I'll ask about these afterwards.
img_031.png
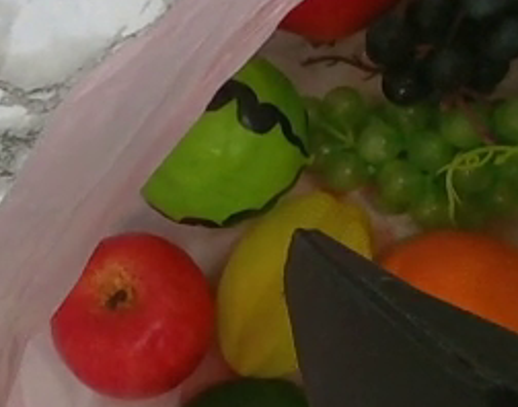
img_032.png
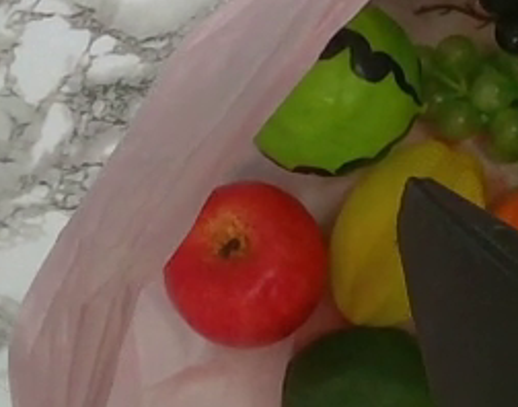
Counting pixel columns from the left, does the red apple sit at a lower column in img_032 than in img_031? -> no
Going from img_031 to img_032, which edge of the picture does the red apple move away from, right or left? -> left
